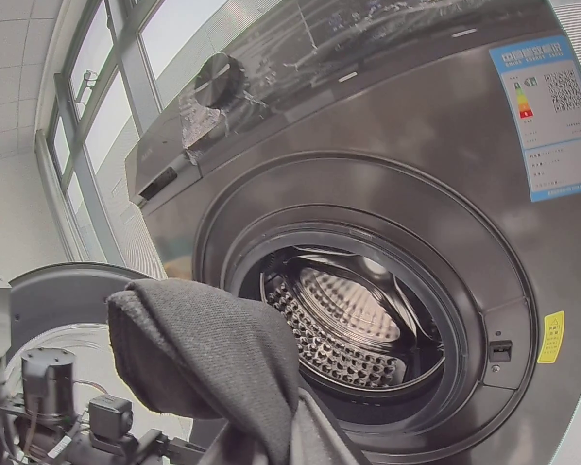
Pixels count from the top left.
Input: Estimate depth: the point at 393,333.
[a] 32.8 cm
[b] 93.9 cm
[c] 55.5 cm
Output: [c]
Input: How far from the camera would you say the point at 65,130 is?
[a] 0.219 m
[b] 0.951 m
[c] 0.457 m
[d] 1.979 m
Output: [d]
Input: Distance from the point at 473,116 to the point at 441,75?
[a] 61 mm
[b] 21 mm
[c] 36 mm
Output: [c]
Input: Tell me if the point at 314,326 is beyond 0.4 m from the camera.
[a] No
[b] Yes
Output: [b]
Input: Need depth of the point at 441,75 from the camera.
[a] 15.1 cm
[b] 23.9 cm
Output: [a]
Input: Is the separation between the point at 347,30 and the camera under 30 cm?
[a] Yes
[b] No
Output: [a]
